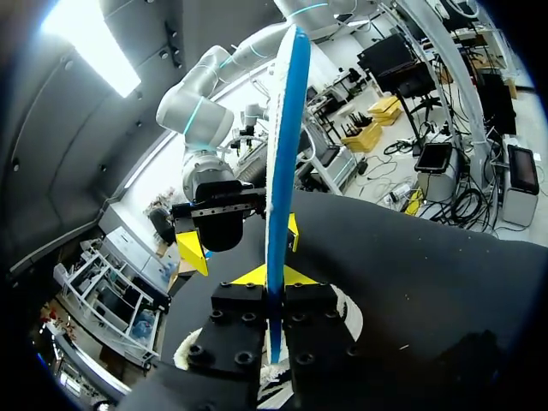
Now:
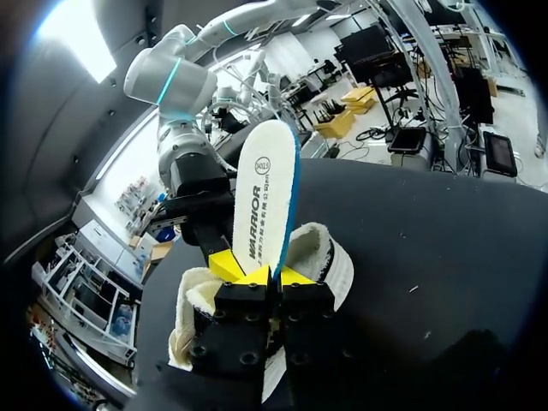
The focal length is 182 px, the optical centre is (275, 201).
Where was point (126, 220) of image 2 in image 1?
[154, 228]
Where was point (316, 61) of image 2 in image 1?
[341, 70]
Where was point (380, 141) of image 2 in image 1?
[408, 155]
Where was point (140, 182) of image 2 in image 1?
[169, 193]
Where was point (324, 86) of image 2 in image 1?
[351, 96]
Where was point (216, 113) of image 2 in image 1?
[243, 130]
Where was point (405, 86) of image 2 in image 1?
[429, 95]
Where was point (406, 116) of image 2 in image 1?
[432, 131]
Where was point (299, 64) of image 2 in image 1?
[324, 74]
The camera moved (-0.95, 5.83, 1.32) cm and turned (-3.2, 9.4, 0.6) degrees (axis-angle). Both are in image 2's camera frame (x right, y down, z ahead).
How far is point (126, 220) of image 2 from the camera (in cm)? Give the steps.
Same point in image 1: (154, 228)
Lens distortion: too large to triangulate
Depth ≈ 339.9 cm
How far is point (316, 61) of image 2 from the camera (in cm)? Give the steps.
Same point in image 1: (341, 70)
Lens distortion: too large to triangulate
Depth ≈ 472.4 cm
